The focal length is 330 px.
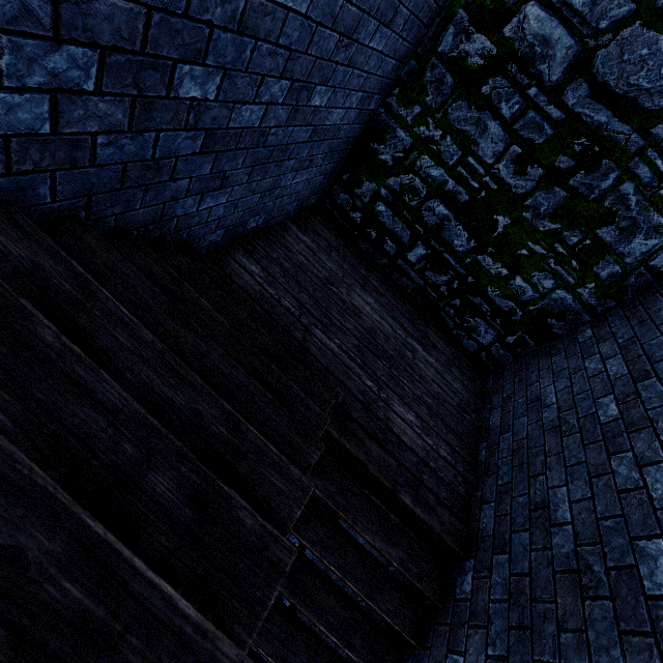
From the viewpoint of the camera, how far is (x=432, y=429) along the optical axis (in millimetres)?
3988

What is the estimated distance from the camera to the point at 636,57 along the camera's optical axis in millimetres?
3211

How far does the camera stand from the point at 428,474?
11.6 feet

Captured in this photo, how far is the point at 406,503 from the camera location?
3.15 metres

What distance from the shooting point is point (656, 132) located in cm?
339

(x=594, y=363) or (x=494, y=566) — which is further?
(x=594, y=363)

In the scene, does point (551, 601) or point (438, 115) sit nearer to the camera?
point (551, 601)

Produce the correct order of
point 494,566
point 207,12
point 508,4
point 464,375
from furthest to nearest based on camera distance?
point 464,375
point 508,4
point 494,566
point 207,12

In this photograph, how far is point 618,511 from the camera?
8.16 ft

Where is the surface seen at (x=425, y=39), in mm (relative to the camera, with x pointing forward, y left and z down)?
(3820, -1080, -3361)

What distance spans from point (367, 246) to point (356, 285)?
93cm

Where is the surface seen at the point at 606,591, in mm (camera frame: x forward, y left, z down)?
(2193, -1820, 1717)

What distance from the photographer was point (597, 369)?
3723 millimetres

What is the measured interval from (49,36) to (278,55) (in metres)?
1.40

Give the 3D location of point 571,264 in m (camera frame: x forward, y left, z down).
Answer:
(4.28, -3.09, -0.86)

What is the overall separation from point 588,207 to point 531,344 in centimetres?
198

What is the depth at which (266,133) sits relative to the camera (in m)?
2.75

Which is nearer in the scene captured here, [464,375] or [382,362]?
[382,362]

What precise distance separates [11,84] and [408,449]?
3.80 m

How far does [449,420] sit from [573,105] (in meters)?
3.79

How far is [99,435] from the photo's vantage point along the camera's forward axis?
1056 millimetres

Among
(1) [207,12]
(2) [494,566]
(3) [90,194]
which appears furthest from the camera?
(2) [494,566]

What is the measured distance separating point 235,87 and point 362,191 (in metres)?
3.12
